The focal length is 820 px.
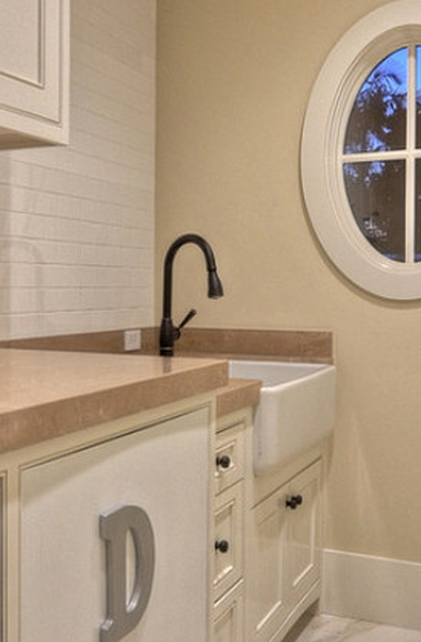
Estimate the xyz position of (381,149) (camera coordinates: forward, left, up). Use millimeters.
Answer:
(2732, -551, 560)

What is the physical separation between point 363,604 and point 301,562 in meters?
0.35

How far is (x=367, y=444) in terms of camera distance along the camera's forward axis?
8.88 feet

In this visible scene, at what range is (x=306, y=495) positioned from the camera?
2544mm

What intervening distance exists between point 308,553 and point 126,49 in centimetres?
175

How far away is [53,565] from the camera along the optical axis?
1.08 meters

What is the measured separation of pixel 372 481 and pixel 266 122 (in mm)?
1241

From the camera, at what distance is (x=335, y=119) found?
2735 millimetres

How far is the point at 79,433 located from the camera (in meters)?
1.13

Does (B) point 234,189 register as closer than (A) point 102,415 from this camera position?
No

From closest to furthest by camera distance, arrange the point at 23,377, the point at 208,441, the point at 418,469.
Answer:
1. the point at 23,377
2. the point at 208,441
3. the point at 418,469

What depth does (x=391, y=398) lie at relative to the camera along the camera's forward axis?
105 inches

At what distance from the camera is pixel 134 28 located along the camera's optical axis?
2.80 meters

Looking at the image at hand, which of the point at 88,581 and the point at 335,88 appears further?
the point at 335,88

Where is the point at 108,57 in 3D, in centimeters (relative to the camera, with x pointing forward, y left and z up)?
(264, 34, 86)

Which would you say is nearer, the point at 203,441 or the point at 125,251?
the point at 203,441

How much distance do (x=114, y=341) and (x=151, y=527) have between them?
137cm

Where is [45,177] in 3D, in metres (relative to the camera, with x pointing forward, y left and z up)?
(2.30, 0.47, 0.41)

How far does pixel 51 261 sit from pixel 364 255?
1022mm

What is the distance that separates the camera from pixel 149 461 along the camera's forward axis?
1.33 metres

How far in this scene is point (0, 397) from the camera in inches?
42.2

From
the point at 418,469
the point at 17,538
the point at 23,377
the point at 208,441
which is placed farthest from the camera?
the point at 418,469

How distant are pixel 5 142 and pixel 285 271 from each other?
130 centimetres
